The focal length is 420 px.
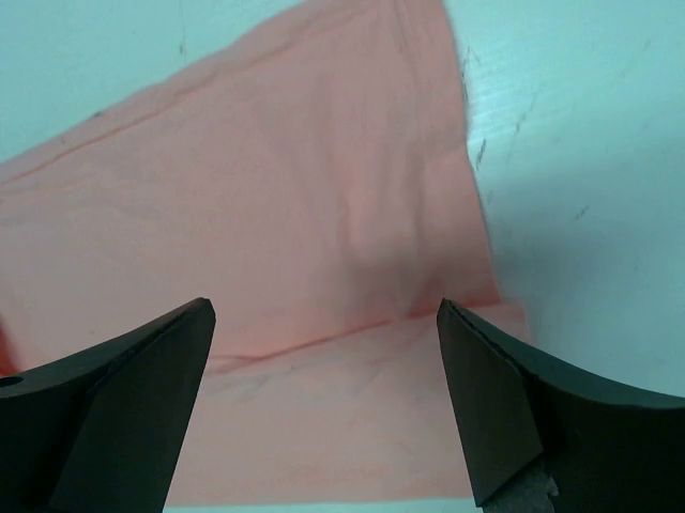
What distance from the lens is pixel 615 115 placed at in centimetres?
20.3

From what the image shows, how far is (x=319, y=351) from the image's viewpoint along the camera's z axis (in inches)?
11.01

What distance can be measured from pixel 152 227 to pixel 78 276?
0.288ft

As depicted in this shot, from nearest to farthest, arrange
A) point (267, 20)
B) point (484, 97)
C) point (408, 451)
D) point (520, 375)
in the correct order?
1. point (520, 375)
2. point (484, 97)
3. point (267, 20)
4. point (408, 451)

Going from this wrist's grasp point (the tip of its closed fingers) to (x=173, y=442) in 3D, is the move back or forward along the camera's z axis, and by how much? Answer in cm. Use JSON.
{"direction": "back", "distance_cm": 3.3}

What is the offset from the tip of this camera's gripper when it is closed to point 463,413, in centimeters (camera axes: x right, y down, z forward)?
(4.1, 2.7, -3.0)

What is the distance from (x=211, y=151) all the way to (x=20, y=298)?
0.231 metres

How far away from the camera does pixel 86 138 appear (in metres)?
0.297

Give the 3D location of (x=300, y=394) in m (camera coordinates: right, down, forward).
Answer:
(-0.030, 0.092, 0.293)

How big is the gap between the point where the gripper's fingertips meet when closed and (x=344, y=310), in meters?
0.121

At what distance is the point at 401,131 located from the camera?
9.23 inches

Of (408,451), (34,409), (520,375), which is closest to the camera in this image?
(34,409)

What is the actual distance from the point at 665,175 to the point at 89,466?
254mm

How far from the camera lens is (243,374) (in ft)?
0.990

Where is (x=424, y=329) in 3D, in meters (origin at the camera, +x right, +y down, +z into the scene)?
(0.050, 0.041, 0.256)

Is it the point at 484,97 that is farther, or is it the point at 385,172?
the point at 385,172

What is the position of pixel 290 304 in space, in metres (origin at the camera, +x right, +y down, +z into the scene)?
(-0.035, 0.027, 0.279)

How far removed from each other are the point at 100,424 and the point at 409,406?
0.220m

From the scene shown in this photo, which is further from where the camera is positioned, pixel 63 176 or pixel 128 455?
pixel 63 176

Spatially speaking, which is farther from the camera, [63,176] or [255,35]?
[63,176]

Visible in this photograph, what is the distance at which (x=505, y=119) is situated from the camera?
0.714 ft

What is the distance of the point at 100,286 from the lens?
32.4cm

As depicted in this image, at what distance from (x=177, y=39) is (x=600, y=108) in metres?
0.246

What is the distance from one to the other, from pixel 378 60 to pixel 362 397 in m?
0.207

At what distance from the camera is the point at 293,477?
311mm

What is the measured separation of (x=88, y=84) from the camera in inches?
11.27

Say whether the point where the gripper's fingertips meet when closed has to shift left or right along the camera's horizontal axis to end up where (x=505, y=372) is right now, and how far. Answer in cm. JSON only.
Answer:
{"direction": "right", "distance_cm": 4.1}
